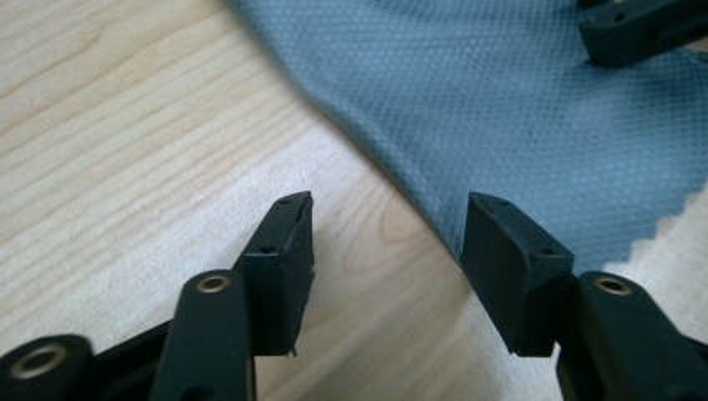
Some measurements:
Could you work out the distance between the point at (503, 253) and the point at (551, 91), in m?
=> about 0.078 meters
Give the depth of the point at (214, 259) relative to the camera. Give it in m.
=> about 0.109 meters
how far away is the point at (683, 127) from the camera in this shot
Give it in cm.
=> about 12.0 centimeters
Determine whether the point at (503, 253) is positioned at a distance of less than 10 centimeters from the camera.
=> yes
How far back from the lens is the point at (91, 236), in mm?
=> about 111 millimeters
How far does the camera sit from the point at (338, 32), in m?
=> about 0.136 meters
